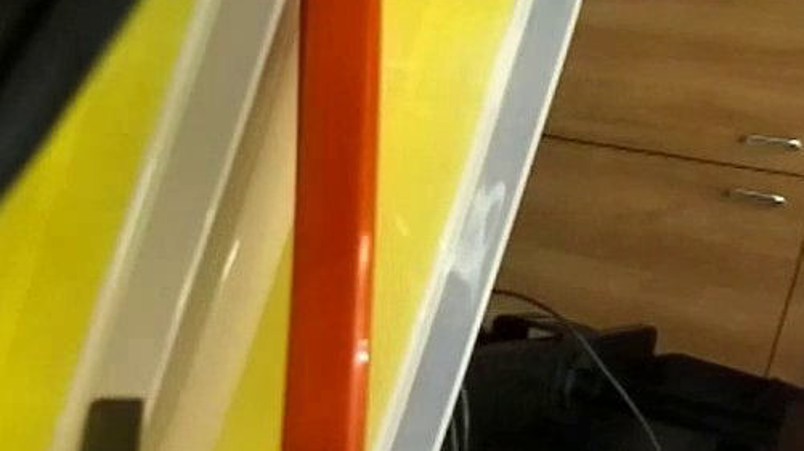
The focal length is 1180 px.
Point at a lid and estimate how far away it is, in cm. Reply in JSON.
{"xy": [329, 262], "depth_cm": 18.2}
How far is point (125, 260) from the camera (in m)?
0.193
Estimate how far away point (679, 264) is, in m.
2.445
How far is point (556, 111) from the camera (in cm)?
265.8
